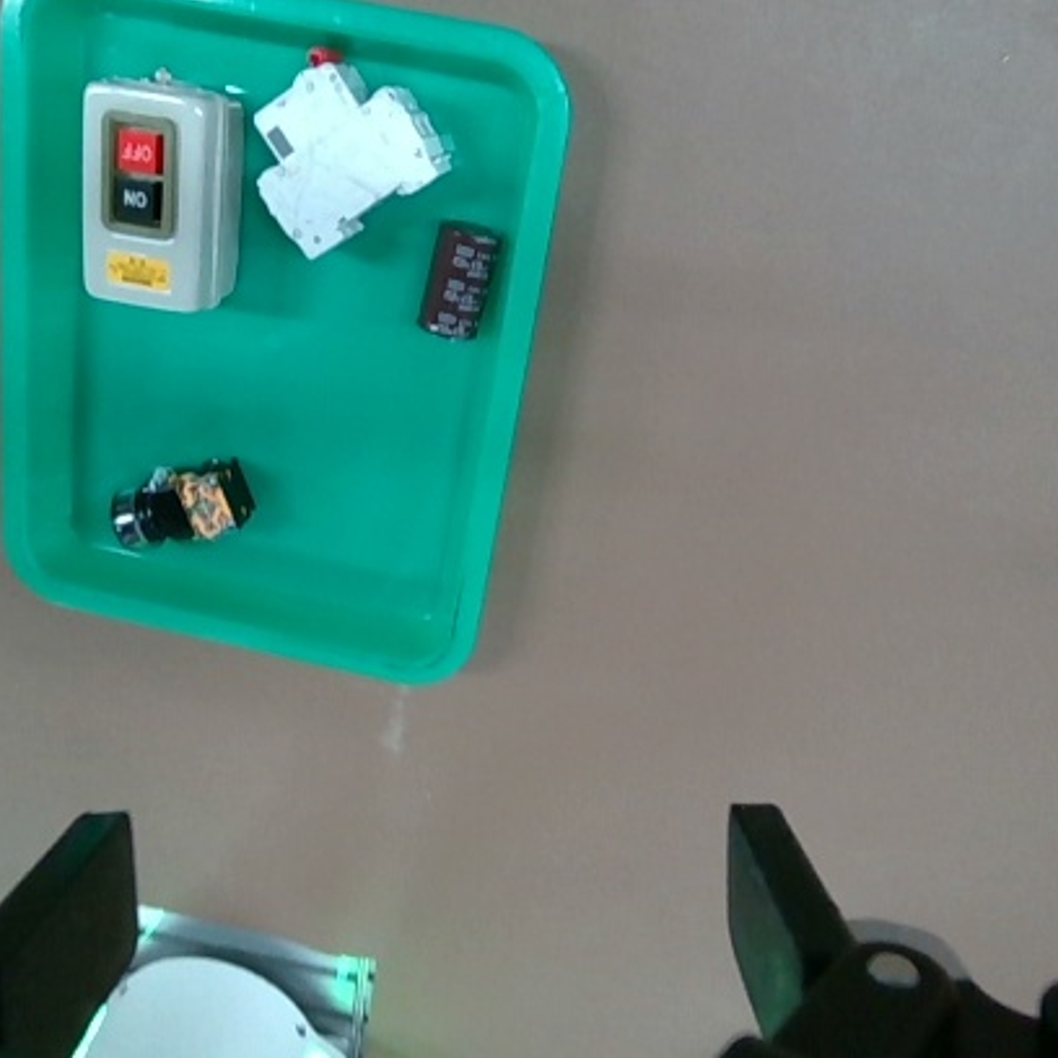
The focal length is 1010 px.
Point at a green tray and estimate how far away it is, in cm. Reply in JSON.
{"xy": [369, 423], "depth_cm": 52.3}
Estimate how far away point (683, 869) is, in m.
0.598
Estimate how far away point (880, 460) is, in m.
0.496
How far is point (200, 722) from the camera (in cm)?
60.7
